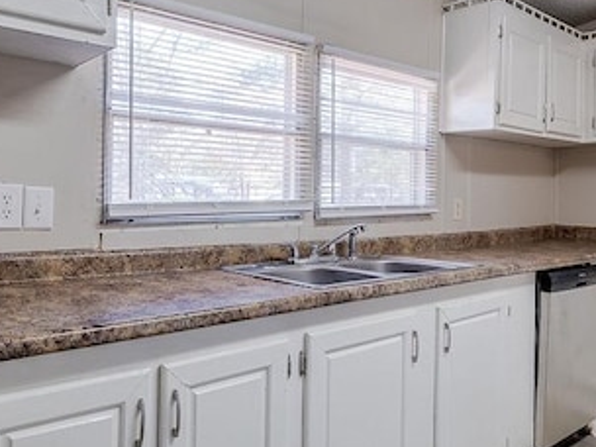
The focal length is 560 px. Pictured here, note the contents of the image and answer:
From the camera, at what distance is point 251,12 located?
2.13m

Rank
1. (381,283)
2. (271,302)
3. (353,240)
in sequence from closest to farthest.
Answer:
(271,302)
(381,283)
(353,240)

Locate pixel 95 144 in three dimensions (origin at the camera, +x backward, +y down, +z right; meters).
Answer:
(-1.78, -0.25, -0.63)

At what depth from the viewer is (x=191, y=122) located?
1988 mm

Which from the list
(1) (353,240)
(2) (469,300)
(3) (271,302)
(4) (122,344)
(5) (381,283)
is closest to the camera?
(4) (122,344)

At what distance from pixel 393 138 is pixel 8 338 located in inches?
80.4

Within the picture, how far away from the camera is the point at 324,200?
241 centimetres

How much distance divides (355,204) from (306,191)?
0.30 meters

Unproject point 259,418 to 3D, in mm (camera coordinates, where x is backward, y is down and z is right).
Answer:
(-1424, 481, -92)

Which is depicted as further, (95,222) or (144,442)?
(95,222)

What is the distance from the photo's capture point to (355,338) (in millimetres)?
1633

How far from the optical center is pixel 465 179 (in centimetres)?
308

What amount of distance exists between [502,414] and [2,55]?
7.06 feet

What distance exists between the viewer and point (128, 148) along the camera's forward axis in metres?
1.86

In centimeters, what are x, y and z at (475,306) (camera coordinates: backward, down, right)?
(-205, 30, 65)

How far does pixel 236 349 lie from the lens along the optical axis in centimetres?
137

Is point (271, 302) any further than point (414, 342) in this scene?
No

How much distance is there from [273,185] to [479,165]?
147 cm

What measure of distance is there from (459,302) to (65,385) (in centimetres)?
134

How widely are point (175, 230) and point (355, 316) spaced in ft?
2.35

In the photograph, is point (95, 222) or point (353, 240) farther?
point (353, 240)

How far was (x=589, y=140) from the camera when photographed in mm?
3283

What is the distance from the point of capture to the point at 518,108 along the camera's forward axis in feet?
9.30
